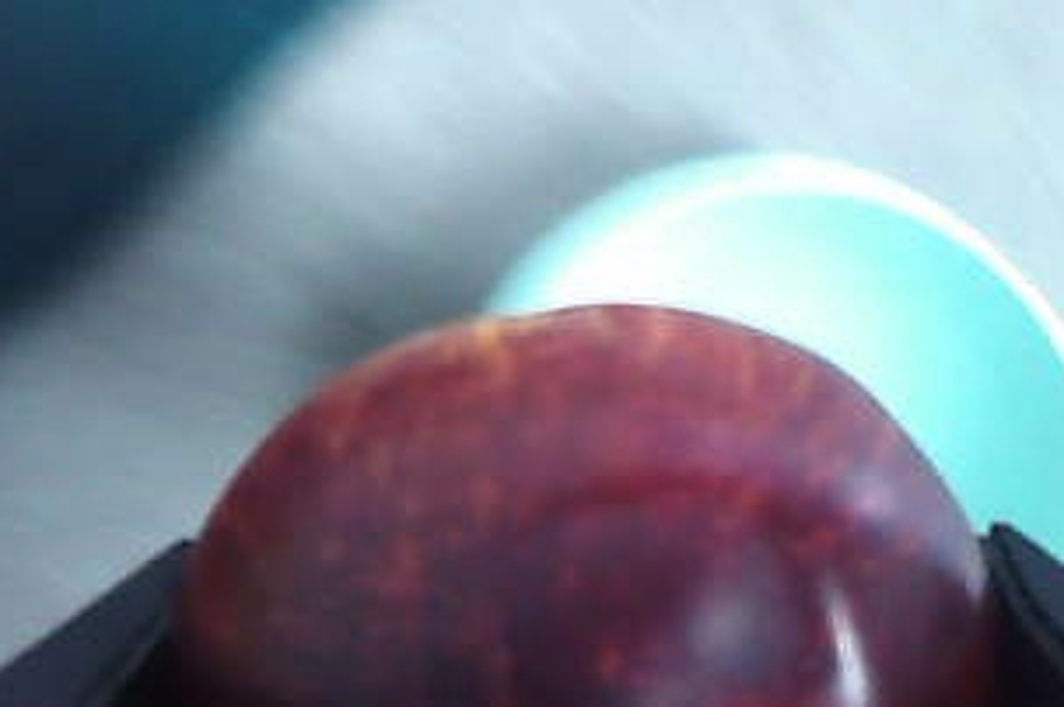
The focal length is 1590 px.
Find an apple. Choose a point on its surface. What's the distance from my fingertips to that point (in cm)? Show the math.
Where the fingertips would meet: pixel (612, 579), depth ≈ 12.3 cm
Apple: pixel (586, 617), depth ≈ 9.1 cm
Forward = object depth - fingertip depth = 9.1 - 12.3 = -3.2 cm
Right of the fingertips ≈ -0.2 cm
Down from the fingertips ≈ -0.6 cm
Total distance = sqrt(forward^2 + right^2 + down^2) = sqrt((-3.2)^2 + (-0.2)^2 + (-0.6)^2) = 3.3 cm
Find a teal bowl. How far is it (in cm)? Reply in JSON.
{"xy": [810, 250], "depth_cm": 31.5}
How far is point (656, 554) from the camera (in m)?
0.092
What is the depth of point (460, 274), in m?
0.325
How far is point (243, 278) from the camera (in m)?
0.315
